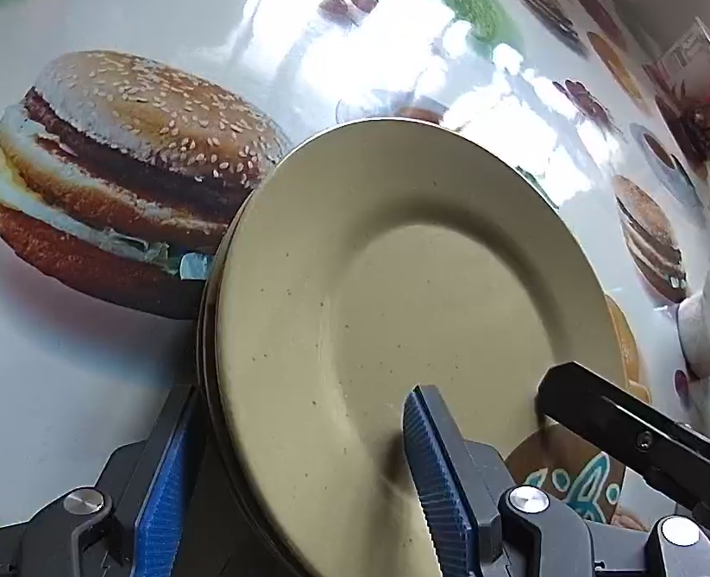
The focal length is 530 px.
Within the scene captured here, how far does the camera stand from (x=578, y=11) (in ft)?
1.41

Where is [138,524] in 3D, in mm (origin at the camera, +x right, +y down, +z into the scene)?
(-33, 38, 72)

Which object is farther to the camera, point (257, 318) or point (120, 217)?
point (120, 217)

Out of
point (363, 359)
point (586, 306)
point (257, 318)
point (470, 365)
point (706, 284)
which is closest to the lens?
point (257, 318)

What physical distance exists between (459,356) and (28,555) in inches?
4.74

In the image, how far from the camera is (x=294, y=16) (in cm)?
19.6

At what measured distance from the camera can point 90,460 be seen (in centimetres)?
10.8

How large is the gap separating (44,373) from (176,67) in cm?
10.6

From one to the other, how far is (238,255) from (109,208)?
4.9 centimetres

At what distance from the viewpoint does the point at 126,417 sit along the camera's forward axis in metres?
0.12

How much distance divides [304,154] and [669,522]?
0.11 metres

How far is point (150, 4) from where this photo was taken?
0.523ft

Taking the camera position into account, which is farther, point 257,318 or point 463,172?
point 463,172

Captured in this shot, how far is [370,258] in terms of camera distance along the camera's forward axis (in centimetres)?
13.9

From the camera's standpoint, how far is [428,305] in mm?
148

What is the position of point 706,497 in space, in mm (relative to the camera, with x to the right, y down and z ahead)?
(91, 54, 107)

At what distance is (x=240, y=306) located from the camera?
10.6 cm

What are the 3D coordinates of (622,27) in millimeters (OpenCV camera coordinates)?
(327, -302, 517)

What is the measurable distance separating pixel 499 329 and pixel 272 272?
82mm

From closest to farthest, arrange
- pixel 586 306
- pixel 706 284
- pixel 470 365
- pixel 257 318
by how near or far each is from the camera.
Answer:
pixel 257 318 → pixel 470 365 → pixel 586 306 → pixel 706 284

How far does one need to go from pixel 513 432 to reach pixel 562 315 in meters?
0.05

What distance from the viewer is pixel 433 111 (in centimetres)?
22.1

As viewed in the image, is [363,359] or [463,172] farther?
[463,172]
